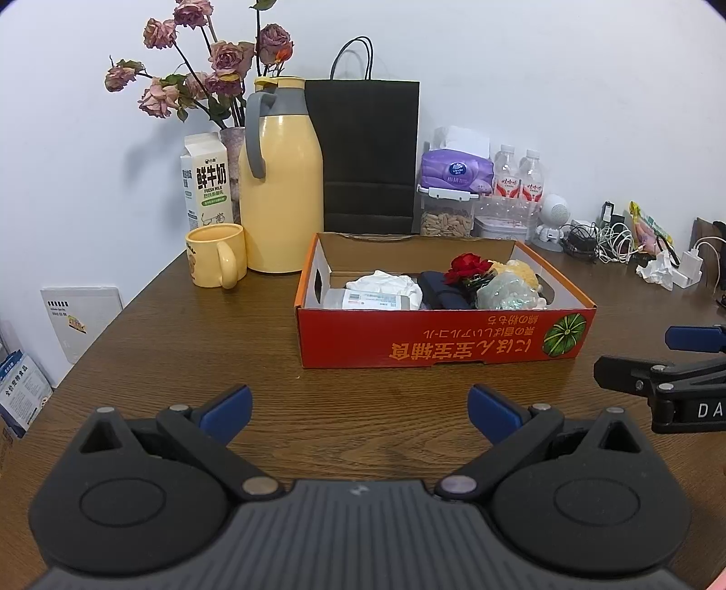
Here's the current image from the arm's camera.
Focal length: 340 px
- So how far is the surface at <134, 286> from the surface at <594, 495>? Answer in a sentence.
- Measured in 3D, the distance from the surface at <134, 286> to the surface at <594, 495> is 104.6 centimetres.
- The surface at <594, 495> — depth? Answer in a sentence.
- The scene depth at the surface at <594, 495> is 4.6 centimetres.
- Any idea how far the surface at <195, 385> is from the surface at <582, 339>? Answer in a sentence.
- Measured in 3D, the distance from the surface at <195, 385> to the surface at <582, 339> is 42.9 centimetres.
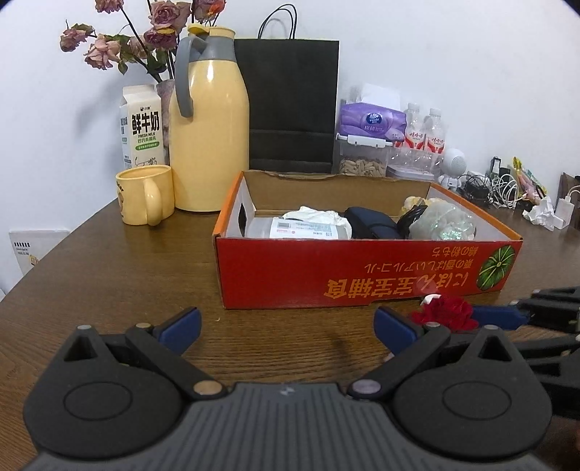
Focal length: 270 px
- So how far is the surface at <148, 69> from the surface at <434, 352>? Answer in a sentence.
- Measured in 3D, the distance from the surface at <148, 69> to the surface at <434, 352> is 61.5 centimetres.
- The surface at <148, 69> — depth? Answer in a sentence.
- The scene depth at the surface at <148, 69> is 41.5 centimetres.
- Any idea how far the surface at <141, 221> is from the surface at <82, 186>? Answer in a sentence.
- Measured in 3D, the distance from the surface at <141, 221> to the surface at <82, 186> is 49.1 centimetres.
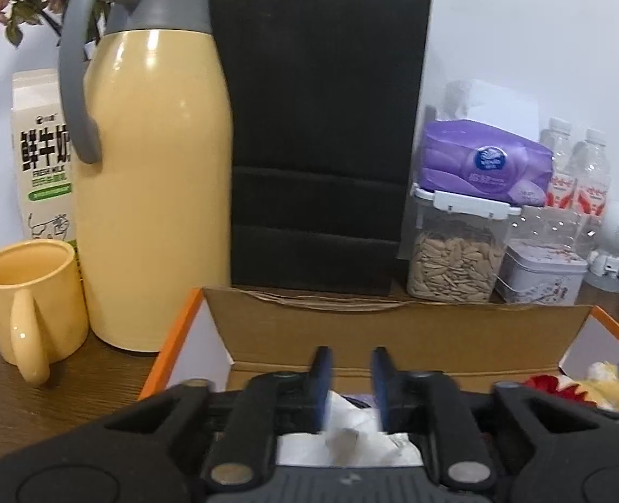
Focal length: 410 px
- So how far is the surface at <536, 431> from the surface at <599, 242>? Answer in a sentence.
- Measured in 3D, the distance from the surface at <536, 431> to the surface at <599, 242> is 58.7 centimetres.
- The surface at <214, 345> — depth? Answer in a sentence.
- The scene depth at the surface at <214, 345> is 27.6 centimetres.
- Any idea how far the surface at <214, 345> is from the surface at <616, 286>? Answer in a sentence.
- Measured in 3D, the distance from the surface at <214, 345> to the surface at <616, 286> is 58.0 centimetres.
